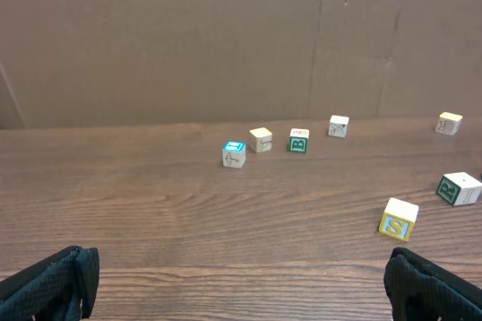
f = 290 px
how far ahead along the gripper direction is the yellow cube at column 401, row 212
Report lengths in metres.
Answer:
0.188m
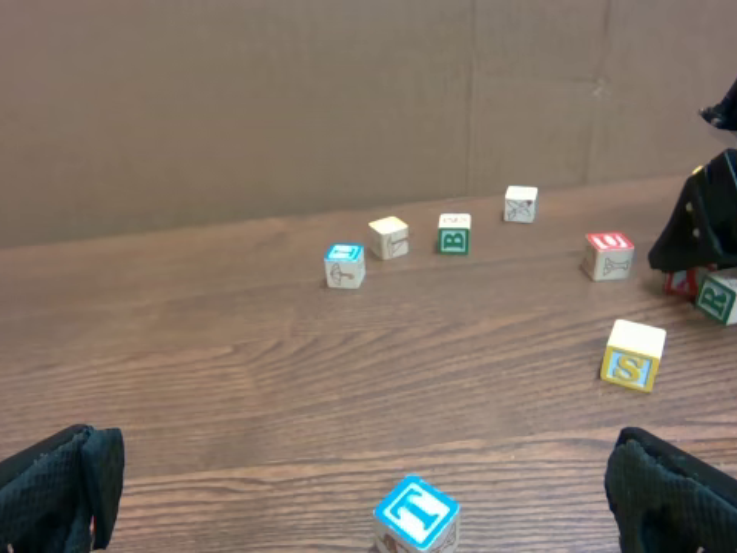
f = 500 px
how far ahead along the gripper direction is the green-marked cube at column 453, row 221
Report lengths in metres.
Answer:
0.397m
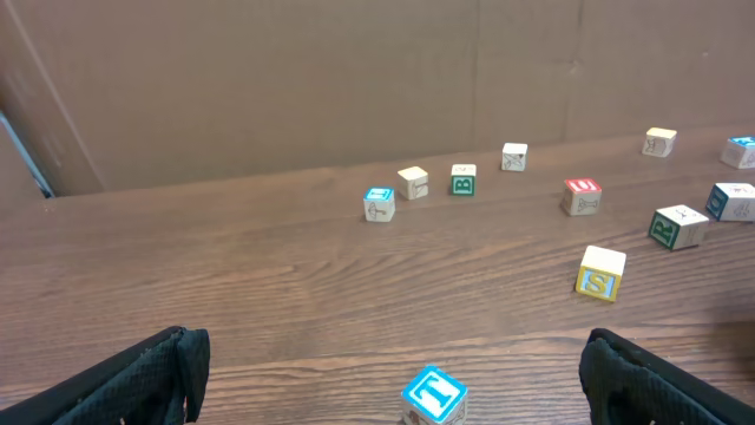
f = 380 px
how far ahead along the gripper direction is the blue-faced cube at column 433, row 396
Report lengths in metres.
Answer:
0.086m
